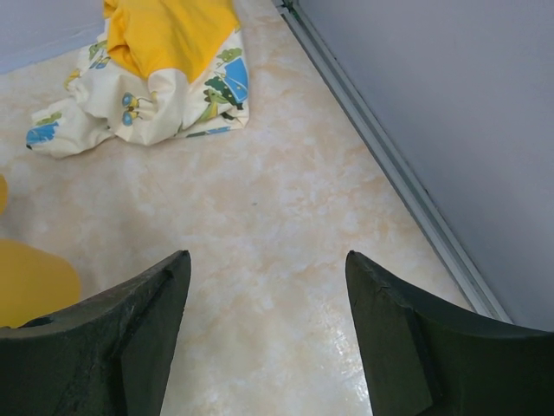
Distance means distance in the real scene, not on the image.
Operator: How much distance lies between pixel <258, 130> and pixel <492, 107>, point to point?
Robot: 0.272 metres
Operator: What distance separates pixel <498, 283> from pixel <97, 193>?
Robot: 0.517 metres
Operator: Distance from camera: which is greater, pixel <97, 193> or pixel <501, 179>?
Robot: pixel <97, 193>
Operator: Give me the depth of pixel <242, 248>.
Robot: 0.407 metres
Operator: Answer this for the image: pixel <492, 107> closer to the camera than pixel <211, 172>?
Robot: yes
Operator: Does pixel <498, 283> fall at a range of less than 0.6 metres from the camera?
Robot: yes
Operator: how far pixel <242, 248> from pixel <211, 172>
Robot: 0.108 metres
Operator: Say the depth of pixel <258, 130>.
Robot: 0.462 metres
